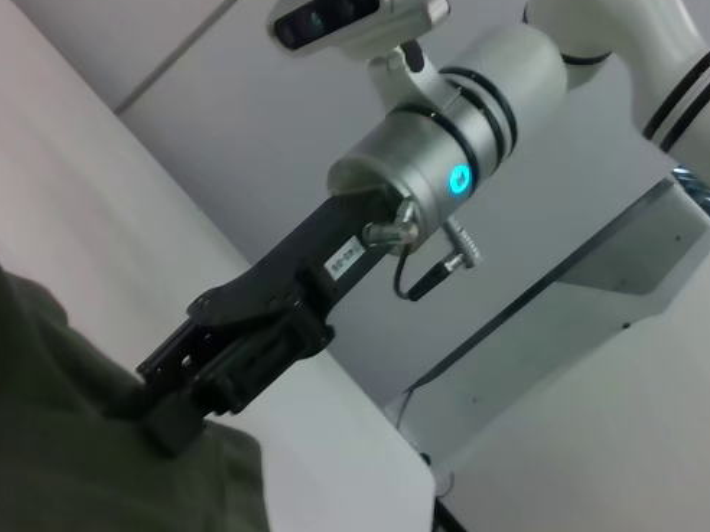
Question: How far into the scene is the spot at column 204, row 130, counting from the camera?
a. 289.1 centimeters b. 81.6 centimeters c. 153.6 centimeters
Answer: b

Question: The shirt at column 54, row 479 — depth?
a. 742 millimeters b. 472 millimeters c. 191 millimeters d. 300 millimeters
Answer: d

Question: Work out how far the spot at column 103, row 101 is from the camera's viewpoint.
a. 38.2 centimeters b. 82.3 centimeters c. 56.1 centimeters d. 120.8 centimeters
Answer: b

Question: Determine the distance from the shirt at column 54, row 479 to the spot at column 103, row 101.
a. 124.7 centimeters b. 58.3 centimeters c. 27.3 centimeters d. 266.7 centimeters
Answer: b

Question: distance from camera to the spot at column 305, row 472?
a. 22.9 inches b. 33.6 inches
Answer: a

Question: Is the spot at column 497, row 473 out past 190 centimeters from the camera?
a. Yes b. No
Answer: a

